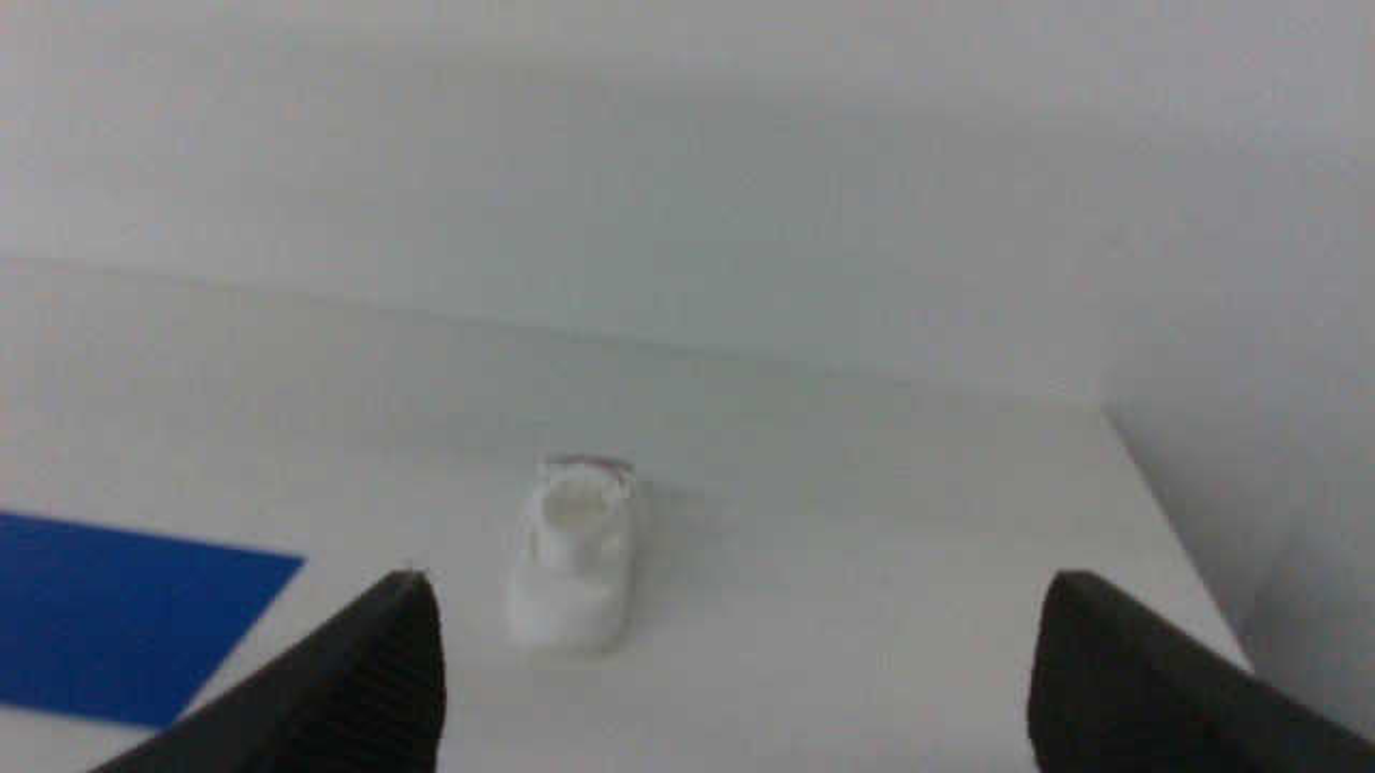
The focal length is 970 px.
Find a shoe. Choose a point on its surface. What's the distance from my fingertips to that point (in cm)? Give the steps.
Where the fingertips would meet: pixel (733, 653), depth ~ 11.9 cm
Shoe: pixel (572, 557), depth ~ 37.3 cm
Ahead = object depth - fingertip depth = 37.3 - 11.9 = 25.4 cm
Right of the fingertips ~ -4.6 cm
Down from the fingertips ~ 3.2 cm
Straight-line distance = sqrt(ahead**2 + right**2 + down**2) = sqrt(25.4**2 + (-4.6)**2 + 3.2**2) = 26.0 cm
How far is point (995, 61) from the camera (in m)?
0.554
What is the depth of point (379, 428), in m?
0.518
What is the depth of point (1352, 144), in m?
0.555
